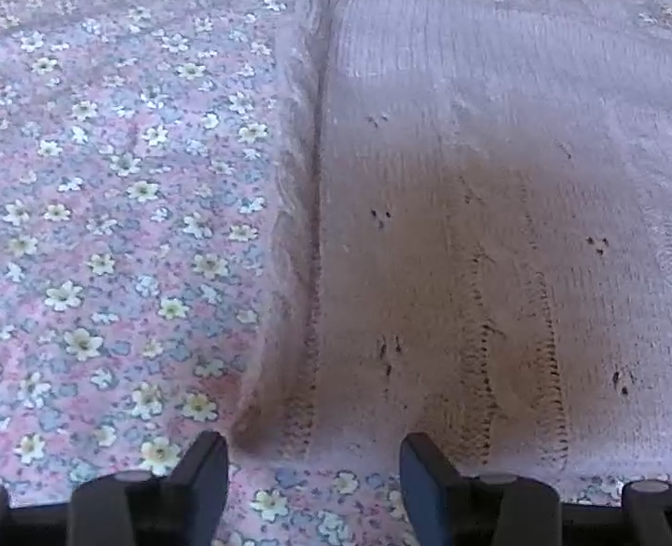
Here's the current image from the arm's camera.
> Distance from camera: which is greater, the point at 66,174 or the point at 653,61?
point at 653,61
> Need depth of the point at 569,349 from the camera. In millimetres, please. Just the number.
208
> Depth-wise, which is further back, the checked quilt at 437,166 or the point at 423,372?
Not visible.
> Locate a pale pink knitted garment with one point.
629,238
